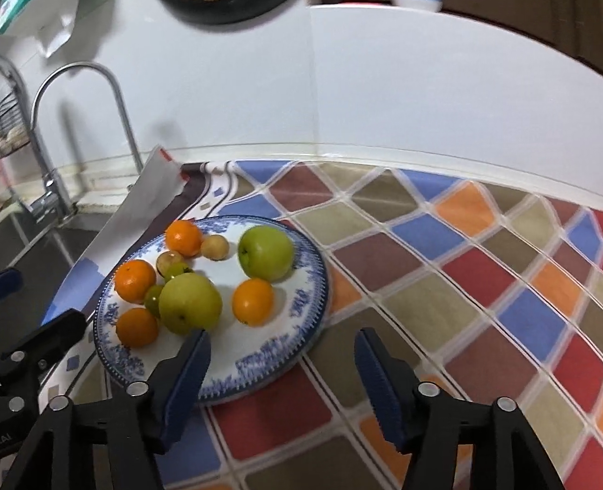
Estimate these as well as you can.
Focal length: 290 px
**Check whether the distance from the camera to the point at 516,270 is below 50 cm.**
yes

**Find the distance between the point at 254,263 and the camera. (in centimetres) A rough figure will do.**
23 cm

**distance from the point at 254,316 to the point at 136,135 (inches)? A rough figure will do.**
16 in

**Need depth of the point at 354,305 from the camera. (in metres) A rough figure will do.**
0.23 m

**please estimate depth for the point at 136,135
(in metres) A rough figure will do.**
0.41 m

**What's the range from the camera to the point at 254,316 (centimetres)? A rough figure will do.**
20 cm

